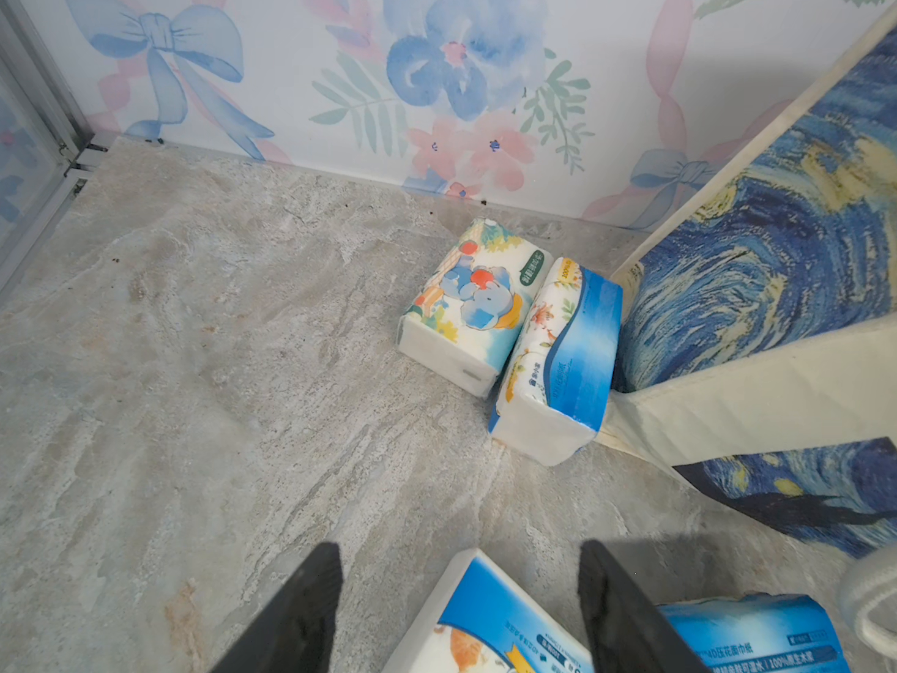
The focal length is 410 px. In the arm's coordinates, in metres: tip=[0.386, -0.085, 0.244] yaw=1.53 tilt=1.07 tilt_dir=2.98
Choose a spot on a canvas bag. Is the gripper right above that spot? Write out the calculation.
Canvas bag: at (871, 427)
Spot straight below the gripper: (391, 595)
Gap right in the picture ≈ 0.214 m
Gap up in the picture ≈ 0.060 m
Picture right, in the arm's axes = (cos(yaw), sin(yaw)) = (cos(1.53), sin(1.53)) = (0.041, 0.999)
Picture up, in the arm's axes = (-sin(yaw), cos(yaw)) = (-0.999, 0.041)
Move = gap right × picture right + gap up × picture up = 0.214 × (0.041, 0.999) + 0.060 × (-0.999, 0.041) = (-0.051, 0.216) m
Target = tip + move = (0.386, -0.085) + (-0.051, 0.216) = (0.335, 0.131) m
Distance to move = √((-0.051)² + 0.216²) = 0.222 m
Lined up (within 0.02 m)? 0.222 ≥ 0.02, so no
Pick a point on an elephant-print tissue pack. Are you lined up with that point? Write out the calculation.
Elephant-print tissue pack: at (464, 318)
Spot straight below the gripper: (391, 595)
Gap right in the picture ≈ 0.039 m
Gap up in the picture ≈ 0.179 m
Picture right, in the arm's axes = (cos(yaw), sin(yaw)) = (cos(1.53), sin(1.53)) = (0.041, 0.999)
Picture up, in the arm's axes = (-sin(yaw), cos(yaw)) = (-0.999, 0.041)
Move = gap right × picture right + gap up × picture up = 0.039 × (0.041, 0.999) + 0.179 × (-0.999, 0.041) = (-0.177, 0.046) m
Target = tip + move = (0.386, -0.085) + (-0.177, 0.046) = (0.209, -0.039) m
Distance to move = √((-0.177)² + 0.046²) = 0.183 m
Lined up (within 0.02 m)? 0.183 ≥ 0.02, so no
